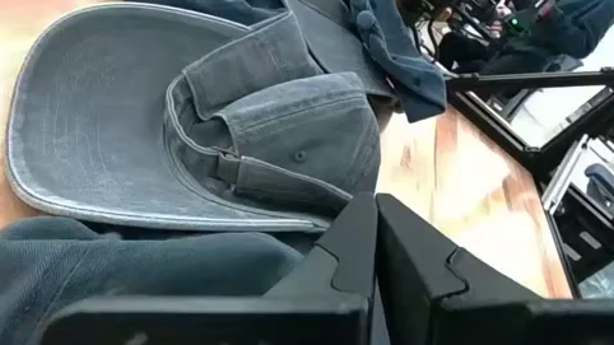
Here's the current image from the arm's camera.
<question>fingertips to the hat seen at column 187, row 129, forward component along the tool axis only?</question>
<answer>14.6 cm</answer>
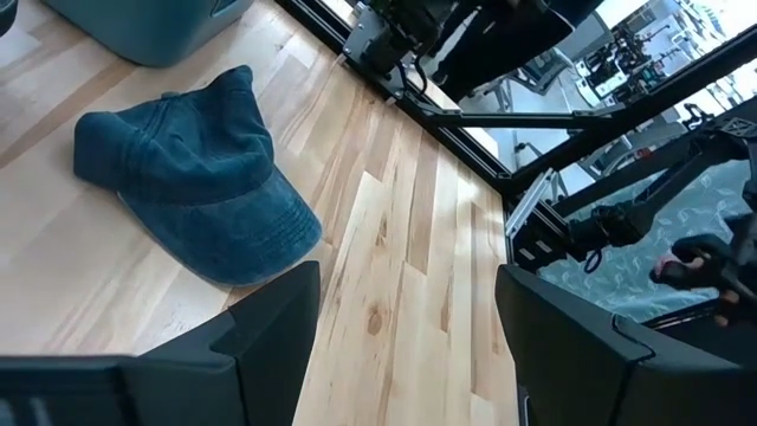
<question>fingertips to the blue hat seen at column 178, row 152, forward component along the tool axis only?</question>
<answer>20.3 cm</answer>
